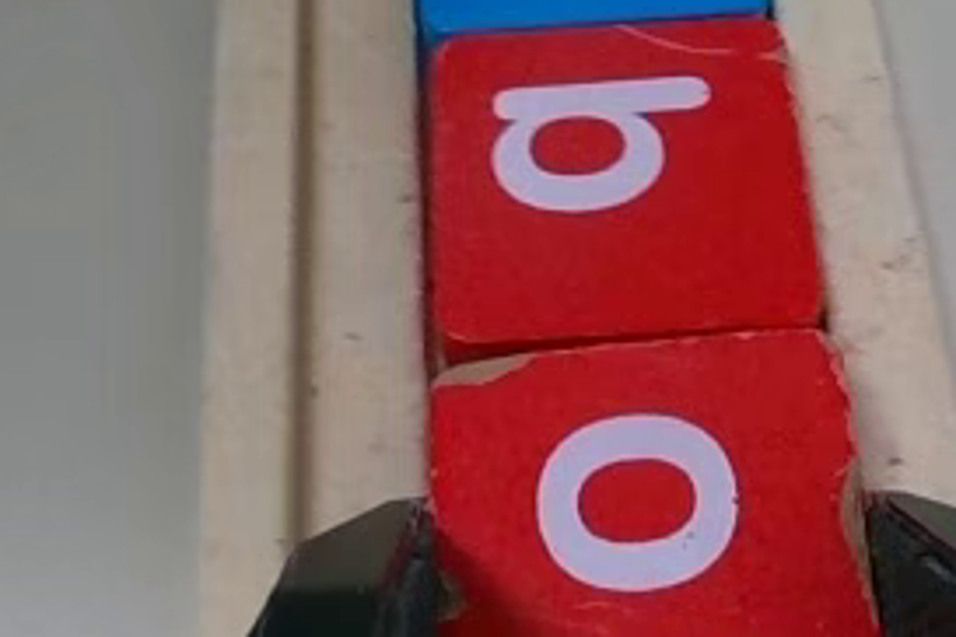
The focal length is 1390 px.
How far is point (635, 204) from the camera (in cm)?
10.9
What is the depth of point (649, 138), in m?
0.11
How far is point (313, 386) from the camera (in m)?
0.11
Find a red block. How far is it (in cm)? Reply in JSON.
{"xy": [649, 512], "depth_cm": 9.3}
